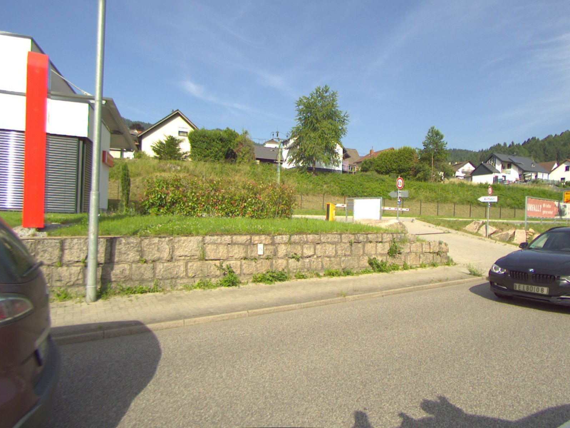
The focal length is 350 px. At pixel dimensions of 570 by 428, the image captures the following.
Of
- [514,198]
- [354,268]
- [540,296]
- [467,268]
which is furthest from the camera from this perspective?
[514,198]

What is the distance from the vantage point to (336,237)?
28.4ft

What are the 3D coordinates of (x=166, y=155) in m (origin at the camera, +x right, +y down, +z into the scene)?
(-16.50, -7.80, 48.76)

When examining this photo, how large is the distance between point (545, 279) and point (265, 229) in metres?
5.49

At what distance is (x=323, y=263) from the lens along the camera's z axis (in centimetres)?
826

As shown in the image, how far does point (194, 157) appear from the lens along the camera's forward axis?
50.9 metres

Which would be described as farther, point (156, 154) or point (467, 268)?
point (156, 154)

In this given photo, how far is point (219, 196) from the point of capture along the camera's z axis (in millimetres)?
11508

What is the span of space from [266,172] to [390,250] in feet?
141

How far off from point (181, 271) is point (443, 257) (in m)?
8.08

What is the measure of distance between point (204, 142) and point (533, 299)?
159ft

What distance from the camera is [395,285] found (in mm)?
7354

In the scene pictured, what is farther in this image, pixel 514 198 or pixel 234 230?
pixel 514 198

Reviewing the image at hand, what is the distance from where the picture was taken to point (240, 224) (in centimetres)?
822

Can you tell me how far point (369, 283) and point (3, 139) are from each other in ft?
34.3

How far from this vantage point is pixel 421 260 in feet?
33.6

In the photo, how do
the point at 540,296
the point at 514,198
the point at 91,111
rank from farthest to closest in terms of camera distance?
1. the point at 514,198
2. the point at 540,296
3. the point at 91,111

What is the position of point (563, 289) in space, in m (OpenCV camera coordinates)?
(4.86, 1.26, 6.14)

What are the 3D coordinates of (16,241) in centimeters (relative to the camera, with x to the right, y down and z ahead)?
(-129, 13, 168)

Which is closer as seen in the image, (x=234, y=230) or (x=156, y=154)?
(x=234, y=230)

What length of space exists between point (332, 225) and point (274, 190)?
10.8 ft

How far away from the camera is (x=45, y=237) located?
174cm

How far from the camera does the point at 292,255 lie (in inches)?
309
